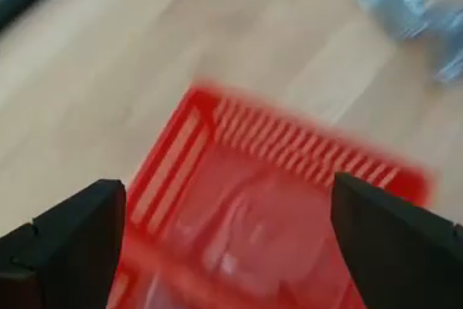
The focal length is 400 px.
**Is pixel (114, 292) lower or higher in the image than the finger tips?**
Lower

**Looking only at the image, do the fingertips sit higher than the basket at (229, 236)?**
Yes

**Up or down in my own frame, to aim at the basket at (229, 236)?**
Down

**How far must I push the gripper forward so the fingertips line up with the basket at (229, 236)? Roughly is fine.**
14 centimetres

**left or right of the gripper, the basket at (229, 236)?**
Right

